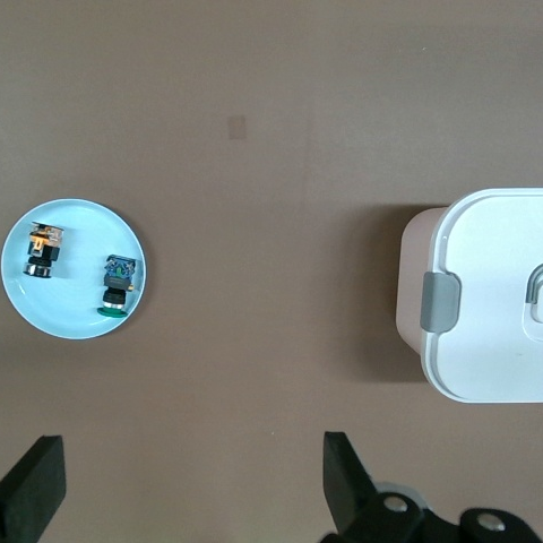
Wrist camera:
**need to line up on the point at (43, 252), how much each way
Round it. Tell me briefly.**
Slide 22 cm left and 6 cm up.

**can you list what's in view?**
there's a light blue plate with two small electronic-looking parts on it, a white lidded container with grey clasps, and black gripper parts at the bottom edge.

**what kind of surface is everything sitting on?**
it's a plain, smooth brownish-grey surface.

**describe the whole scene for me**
a brownish-grey surface is seen from above, with a round light blue plate on the left holding two small parts, one with orange on it and one with blue and green. on the right is a pale container with a white lid and grey clasps, partly cut off by the frame. black gripper parts poke in along the bottom.

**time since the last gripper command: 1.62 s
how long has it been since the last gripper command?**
it's been 1.62 s since the last gripper command.

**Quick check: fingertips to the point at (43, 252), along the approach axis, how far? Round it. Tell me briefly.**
39 cm forward.

